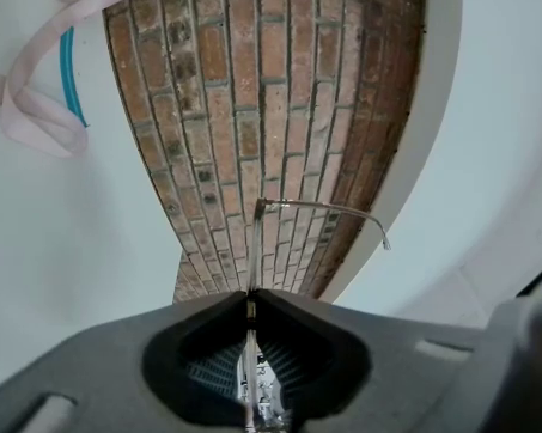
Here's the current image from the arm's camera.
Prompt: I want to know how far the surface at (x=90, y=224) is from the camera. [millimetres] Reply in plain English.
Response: The surface at (x=90, y=224) sits 214 millimetres from the camera.

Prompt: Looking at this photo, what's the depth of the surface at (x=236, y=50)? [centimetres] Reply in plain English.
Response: The range from the camera to the surface at (x=236, y=50) is 26.3 centimetres.

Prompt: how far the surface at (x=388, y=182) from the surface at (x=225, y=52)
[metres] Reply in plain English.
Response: The surface at (x=225, y=52) lies at a distance from the surface at (x=388, y=182) of about 0.544 metres.

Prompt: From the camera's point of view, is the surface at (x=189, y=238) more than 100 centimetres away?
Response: No

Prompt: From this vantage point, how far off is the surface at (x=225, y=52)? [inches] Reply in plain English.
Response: In camera coordinates, the surface at (x=225, y=52) has a depth of 10.3 inches.

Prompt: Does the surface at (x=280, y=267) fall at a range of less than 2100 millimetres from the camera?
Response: Yes

